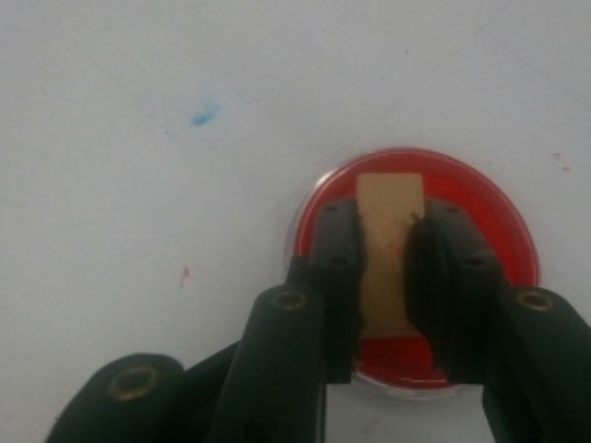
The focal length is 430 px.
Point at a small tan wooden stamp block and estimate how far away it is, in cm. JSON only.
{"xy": [389, 217], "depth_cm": 9.9}
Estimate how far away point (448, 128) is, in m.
0.169
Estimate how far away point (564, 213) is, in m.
0.161
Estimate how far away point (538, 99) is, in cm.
18.0
